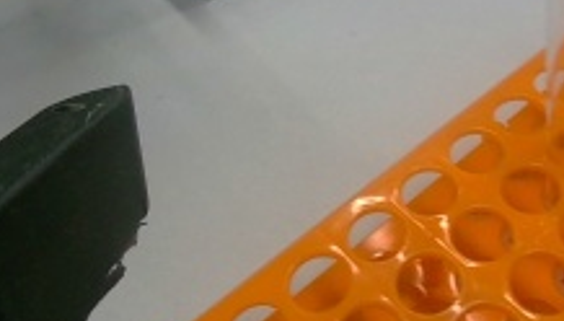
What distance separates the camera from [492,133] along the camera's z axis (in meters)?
0.184

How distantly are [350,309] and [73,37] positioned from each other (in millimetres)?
295

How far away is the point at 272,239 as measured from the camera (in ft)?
0.791

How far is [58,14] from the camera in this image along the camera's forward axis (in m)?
0.405

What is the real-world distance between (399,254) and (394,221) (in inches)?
0.52

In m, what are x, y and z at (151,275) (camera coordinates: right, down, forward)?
(-0.052, 0.047, 0.246)

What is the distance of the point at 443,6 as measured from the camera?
31.2 cm

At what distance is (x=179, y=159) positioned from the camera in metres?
0.286

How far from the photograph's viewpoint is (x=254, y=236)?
0.802ft

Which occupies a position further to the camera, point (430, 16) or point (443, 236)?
point (430, 16)

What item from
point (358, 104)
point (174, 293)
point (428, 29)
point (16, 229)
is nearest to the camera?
point (16, 229)

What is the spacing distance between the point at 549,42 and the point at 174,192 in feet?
0.606

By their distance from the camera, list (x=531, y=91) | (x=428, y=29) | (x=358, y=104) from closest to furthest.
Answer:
(x=531, y=91), (x=358, y=104), (x=428, y=29)

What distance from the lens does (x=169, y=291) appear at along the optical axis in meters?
0.240

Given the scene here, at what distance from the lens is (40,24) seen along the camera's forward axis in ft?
1.319

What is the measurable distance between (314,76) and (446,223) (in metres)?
0.152

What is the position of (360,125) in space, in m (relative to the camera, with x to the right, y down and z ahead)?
(0.039, -0.017, 0.269)

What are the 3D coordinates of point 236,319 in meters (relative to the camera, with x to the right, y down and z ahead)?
(-0.013, 0.047, 0.177)

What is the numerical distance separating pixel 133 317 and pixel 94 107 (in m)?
0.168

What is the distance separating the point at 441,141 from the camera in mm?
188

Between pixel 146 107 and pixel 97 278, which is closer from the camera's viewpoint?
pixel 97 278

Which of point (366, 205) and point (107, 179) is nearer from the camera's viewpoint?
point (107, 179)
